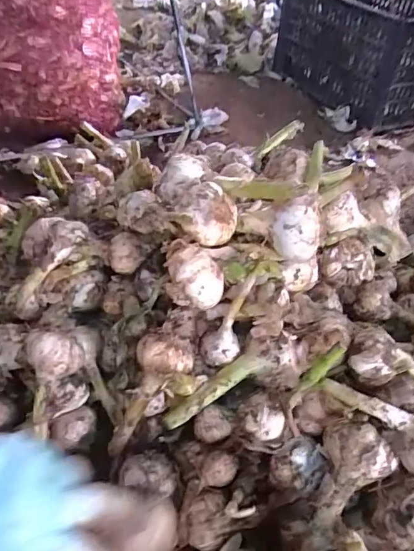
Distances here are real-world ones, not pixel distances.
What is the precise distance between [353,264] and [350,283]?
2.2 centimetres

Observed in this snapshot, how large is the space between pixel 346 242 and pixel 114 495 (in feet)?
1.129

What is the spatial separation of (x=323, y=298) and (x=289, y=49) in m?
0.946

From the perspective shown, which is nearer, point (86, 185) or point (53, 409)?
point (53, 409)

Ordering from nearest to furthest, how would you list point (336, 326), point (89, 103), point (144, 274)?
point (336, 326), point (144, 274), point (89, 103)

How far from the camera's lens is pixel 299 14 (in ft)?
3.764

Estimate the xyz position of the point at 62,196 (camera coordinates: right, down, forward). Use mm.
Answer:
(-192, -105, 617)

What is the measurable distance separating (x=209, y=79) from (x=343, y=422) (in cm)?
108.5

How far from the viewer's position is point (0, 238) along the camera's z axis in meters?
0.622

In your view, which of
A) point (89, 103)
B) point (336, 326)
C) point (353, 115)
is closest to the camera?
point (336, 326)

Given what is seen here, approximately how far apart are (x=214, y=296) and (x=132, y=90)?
92.1 cm

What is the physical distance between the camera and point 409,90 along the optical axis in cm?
100.5

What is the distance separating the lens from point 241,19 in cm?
127.9

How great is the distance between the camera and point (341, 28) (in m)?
1.030

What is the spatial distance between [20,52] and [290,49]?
0.679 meters

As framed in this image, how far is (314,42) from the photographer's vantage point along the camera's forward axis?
1.118 metres

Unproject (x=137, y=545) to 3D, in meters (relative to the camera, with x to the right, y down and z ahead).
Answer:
(-0.051, 0.196, 0.313)

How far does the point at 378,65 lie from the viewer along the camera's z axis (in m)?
0.976

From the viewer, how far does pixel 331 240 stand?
46.7 cm

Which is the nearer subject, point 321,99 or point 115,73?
point 115,73

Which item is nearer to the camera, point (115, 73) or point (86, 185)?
point (86, 185)

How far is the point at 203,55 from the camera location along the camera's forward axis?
1.270 meters

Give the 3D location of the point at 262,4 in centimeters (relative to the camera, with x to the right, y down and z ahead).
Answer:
(15.8, -75.8, 129.1)
